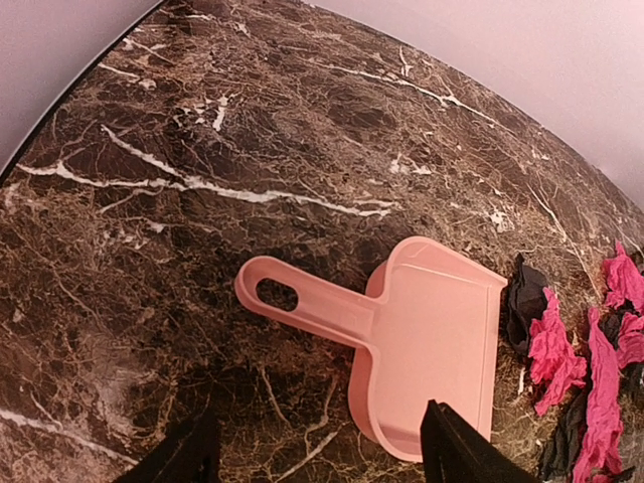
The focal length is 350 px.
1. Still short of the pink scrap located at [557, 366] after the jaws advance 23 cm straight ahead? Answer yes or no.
no
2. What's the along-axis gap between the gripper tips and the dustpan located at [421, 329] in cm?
~11.6 cm
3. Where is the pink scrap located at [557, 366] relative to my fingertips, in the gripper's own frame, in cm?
right by 19.6 cm, down by 9.5 cm, forward by 9.9 cm
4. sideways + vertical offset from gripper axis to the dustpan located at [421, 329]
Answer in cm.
right by 6.9 cm, down by 5.6 cm
